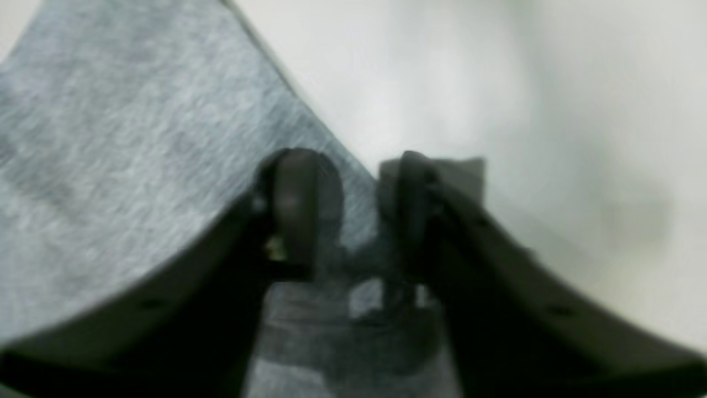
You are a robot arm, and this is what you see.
The vector from the shirt @ (138,139) to the surface at (623,163) has a length of 18 centimeters.
The 3D distance between the surface at (339,242) and the surface at (667,22) comes to 13 centimeters.
The surface at (684,132) and the surface at (81,146) sit about 23 centimeters from each other.
The range from the camera to the shirt @ (138,139) is 13 centimeters.
